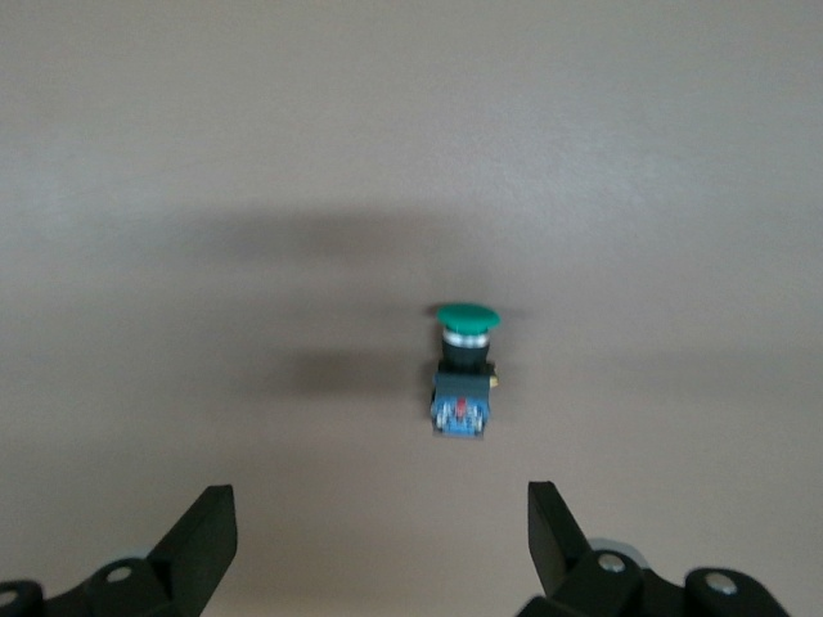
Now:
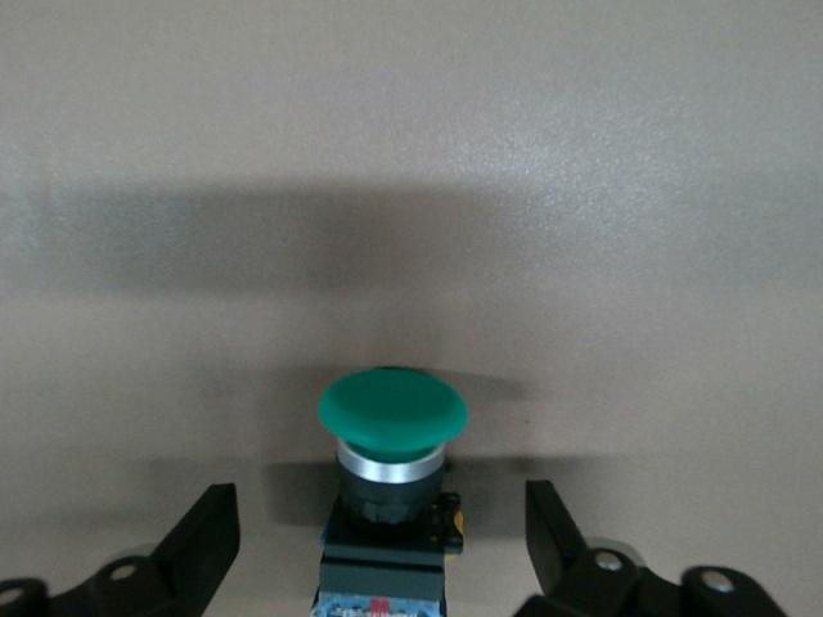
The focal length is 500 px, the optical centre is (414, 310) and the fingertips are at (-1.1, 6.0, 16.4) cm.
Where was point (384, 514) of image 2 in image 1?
[463, 362]
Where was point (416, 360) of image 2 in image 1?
[474, 299]
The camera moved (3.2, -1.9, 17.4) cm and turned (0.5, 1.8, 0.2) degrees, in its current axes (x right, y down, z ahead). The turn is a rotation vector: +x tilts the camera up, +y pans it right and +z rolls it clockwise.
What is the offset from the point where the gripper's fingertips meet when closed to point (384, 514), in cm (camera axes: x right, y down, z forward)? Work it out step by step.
Same point in image 1: (463, 362)
Lens distortion: small
Without the rotation = (463, 362) rotated by (-0.5, -1.8, -0.2) degrees = (447, 366)
Parallax in y = 366 - 514 = -148 px
Pixels from centre = 366 - 310 = 56 px
Depth = (focal length * move down - pixels from centre * move ahead) / parallax = (500 * (-1.9) - 56 * 17.4) / (-148) = (-950 - 974.4) / (-148) = -1924.4 / (-148) = 13.0 cm
Right of the camera = (x - centre x) * depth / focal length = (384 - 414) * 13.0 / 500 = -0.8 cm
Down from the camera = (y - centre y) * depth / focal length = (514 - 310) * 13.0 / 500 = 5.3 cm
From the fingertips = (right, down, depth) - fingertips = (-0.8, 5.3, 13.0) - (-1.1, 6.0, 16.4) = (0.3, -0.7, -3.4) cm
Between the fingers? maybe
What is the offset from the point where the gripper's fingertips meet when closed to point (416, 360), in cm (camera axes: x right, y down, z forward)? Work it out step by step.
Same point in image 1: (474, 299)
Lens distortion: small
Without the rotation = (474, 299) rotated by (-0.5, -1.8, -0.2) degrees = (458, 303)
Parallax in y = 303 - 360 = -57 px
Pixels from centre = 303 - 310 = -7 px
Depth = (focal length * move down - pixels from centre * move ahead) / parallax = (500 * (-1.9) - (-7) * 17.4) / (-57) = (-950 - (-121.8)) / (-57) = -828.2 / (-57) = 14.5 cm
Right of the camera = (x - centre x) * depth / focal length = (416 - 414) * 14.5 / 500 = 0.1 cm
Down from the camera = (y - centre y) * depth / focal length = (360 - 310) * 14.5 / 500 = 1.4 cm
From the fingertips = (right, down, depth) - fingertips = (0.1, 1.4, 14.5) - (-1.1, 6.0, 16.4) = (1.2, -4.6, -1.9) cm
Between the fingers? no
